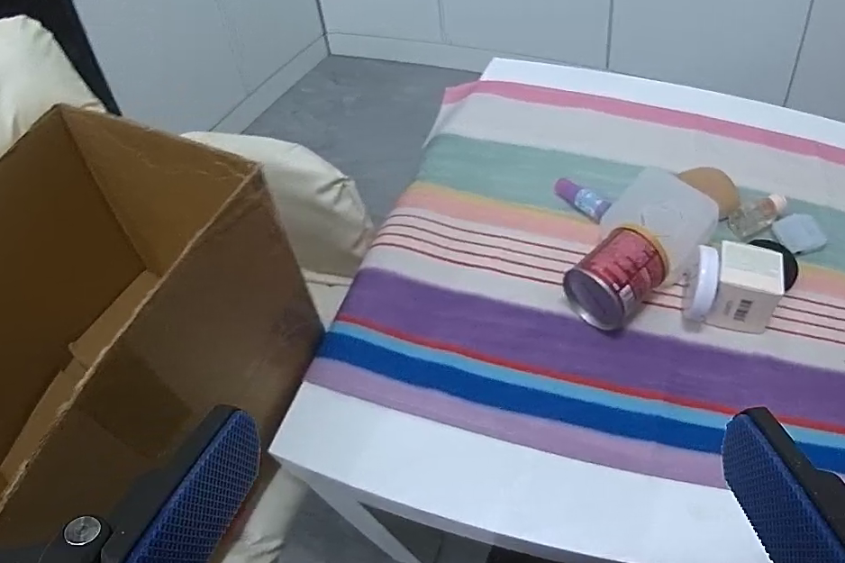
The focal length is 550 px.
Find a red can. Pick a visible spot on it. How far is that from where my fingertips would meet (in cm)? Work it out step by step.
Where the fingertips would meet: at (489, 396), depth ≈ 13.1 cm
Red can: at (626, 267), depth ≈ 38.2 cm
Forward = object depth - fingertip depth = 38.2 - 13.1 = 25.1 cm
Right of the fingertips ≈ 9.6 cm
Down from the fingertips ≈ -2.4 cm
Straight-line distance = sqrt(forward^2 + right^2 + down^2) = sqrt(25.1^2 + 9.6^2 + (-2.4)^2) = 27.0 cm
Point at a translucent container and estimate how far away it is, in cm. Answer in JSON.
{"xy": [656, 203], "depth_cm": 44.1}
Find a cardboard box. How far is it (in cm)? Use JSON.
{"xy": [751, 272], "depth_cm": 37.2}
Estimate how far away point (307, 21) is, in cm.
151.4
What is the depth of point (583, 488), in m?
0.329
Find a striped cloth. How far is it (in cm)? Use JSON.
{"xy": [456, 325], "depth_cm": 41.7}
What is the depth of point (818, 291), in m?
0.419
